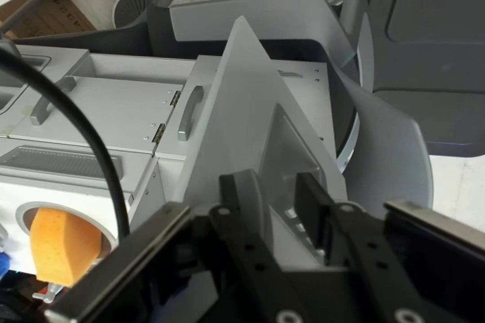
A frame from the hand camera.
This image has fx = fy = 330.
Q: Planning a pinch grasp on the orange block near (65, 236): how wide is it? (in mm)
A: 106 millimeters
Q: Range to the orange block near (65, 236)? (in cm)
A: 45.5 centimeters or so.
